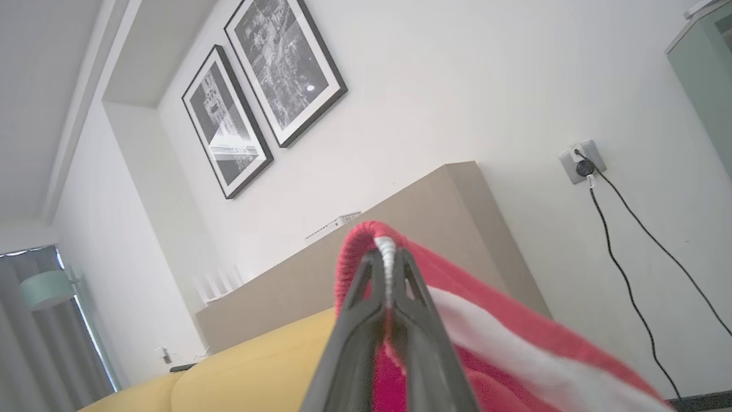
| depth to the surface at column 235, row 294 | 1.4 metres |
| closer to viewer the surface at column 79, row 294 vs the surface at column 413, row 160 | the surface at column 413, row 160 |
| the surface at column 276, row 99 depth (from camera) | 1.4 metres |
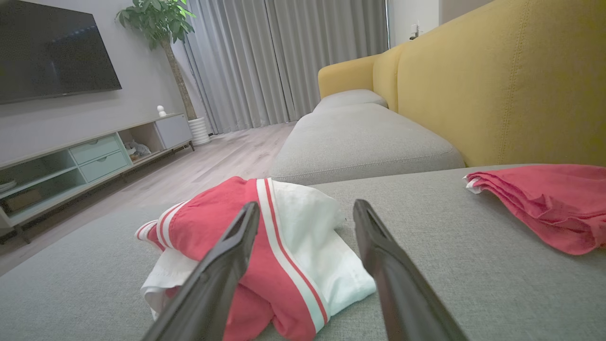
| depth to the garment at column 265, row 246 | 0.2 metres |
| closer to viewer the surface at column 282, row 172 vs the surface at column 119, row 190 | the surface at column 282, row 172 |
| the surface at column 501, row 94 depth (from camera) | 0.5 metres |
